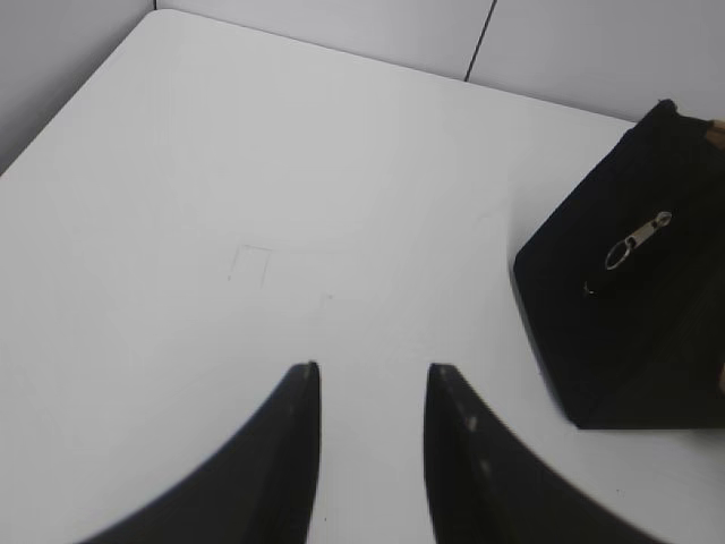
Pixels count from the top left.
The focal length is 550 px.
Relative to my gripper, is the faint pencilled square at (248, 264) on the left or the right?
Answer:
left
Suppose you drive the end effector forward by 6.6in. Would you still come up short of the faint pencilled square at (248, 264)? Yes or no?
Answer:
yes
